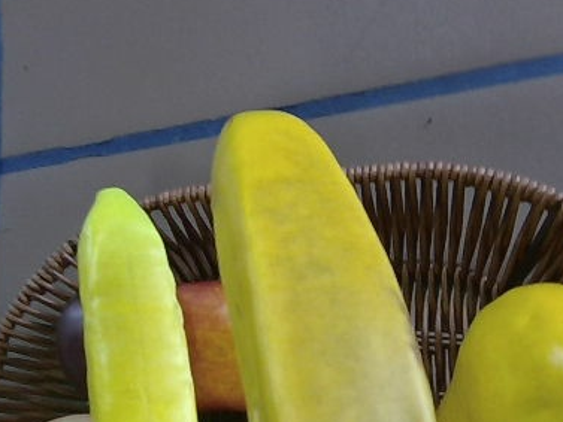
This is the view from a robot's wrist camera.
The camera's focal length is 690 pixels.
Judging by eye, point (475,310) is 0.296 meters from the camera.
Relative to the camera, point (448,72) sits at a depth of 0.333 meters.
Point (417,367) is at a depth of 0.141 meters.
When point (130,111) and point (347,254) are compared by distance to the camera, the closer is point (347,254).
Between point (448,72) and point (475,310), the distance is 0.116 meters.
Point (130,111) and point (224,234) are 0.237 meters apart.
The depth of point (224,234) is 0.160 meters.
